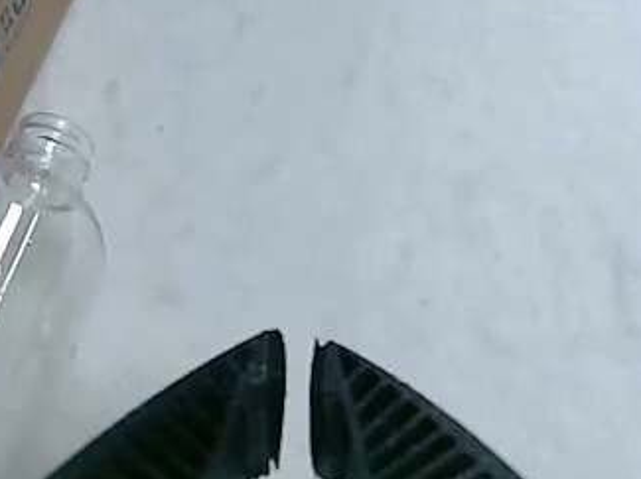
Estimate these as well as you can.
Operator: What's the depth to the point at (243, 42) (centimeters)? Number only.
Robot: 24.2
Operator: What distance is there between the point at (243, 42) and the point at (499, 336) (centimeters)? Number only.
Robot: 10.8
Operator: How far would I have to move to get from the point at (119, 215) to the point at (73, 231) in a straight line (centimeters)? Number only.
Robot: 1.1
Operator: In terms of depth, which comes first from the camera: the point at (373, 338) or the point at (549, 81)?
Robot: point at (373, 338)
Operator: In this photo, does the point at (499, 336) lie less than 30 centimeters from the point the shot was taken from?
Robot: yes
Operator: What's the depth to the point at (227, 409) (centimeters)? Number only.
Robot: 12.1
